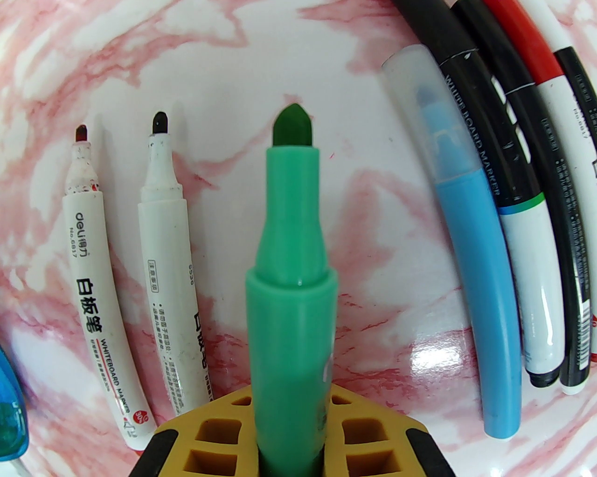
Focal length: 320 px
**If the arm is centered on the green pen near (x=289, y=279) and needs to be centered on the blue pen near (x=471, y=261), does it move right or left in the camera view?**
Right

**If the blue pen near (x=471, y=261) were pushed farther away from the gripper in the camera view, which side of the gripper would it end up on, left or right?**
Right

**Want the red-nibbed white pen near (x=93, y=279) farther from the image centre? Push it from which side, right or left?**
Right

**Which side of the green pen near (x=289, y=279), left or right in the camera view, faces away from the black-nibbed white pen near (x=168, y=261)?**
Right

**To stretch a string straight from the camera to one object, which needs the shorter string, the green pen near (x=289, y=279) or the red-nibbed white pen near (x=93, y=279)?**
The green pen

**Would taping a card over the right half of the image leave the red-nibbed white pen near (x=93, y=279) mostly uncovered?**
Yes

